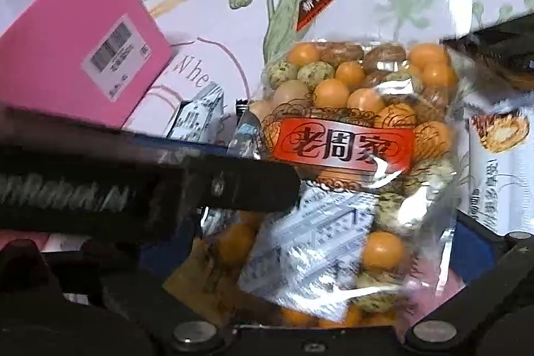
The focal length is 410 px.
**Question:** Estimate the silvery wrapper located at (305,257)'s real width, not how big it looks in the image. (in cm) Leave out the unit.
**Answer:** 3.8

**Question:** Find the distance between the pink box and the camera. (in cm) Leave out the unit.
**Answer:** 21.3

